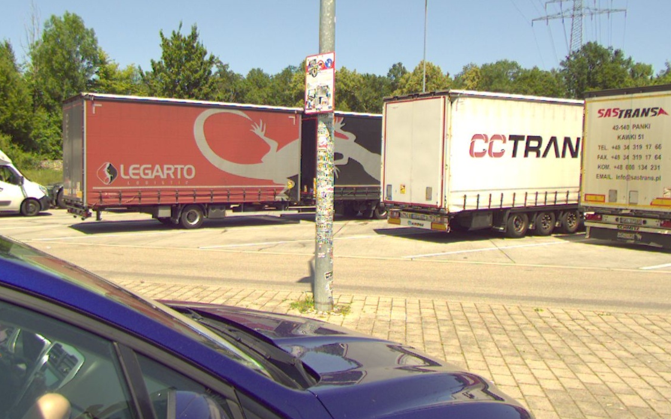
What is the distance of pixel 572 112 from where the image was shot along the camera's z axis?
19.8 metres

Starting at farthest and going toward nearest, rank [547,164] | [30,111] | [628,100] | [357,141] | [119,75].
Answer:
[119,75], [30,111], [357,141], [547,164], [628,100]

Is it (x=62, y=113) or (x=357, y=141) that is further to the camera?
(x=357, y=141)

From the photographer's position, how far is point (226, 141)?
1932 centimetres

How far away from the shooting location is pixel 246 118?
19.7 m

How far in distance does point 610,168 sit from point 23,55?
1624 inches

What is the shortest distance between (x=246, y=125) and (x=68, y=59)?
2452 centimetres

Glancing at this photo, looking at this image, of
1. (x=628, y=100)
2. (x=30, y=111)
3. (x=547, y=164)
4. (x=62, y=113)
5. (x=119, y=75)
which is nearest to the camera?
(x=628, y=100)

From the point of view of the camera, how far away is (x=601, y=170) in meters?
17.1

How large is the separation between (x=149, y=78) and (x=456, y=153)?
108 ft

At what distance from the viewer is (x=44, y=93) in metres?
38.8

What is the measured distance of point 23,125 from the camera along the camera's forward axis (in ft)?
115

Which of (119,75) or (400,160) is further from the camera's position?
(119,75)

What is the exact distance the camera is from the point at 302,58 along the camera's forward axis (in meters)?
6.65

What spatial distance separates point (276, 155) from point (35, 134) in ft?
83.5

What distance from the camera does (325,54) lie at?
640 cm

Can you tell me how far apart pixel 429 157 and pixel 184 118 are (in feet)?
25.0

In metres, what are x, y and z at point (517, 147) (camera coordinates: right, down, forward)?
(5.25, -1.77, 18.33)

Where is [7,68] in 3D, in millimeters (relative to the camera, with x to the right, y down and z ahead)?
(-23740, -9858, 39619)

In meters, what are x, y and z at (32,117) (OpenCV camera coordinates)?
(-19.46, -5.65, 35.40)

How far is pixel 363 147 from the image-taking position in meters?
23.2

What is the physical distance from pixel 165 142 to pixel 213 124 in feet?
5.93

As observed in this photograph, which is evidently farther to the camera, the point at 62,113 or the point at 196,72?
the point at 196,72
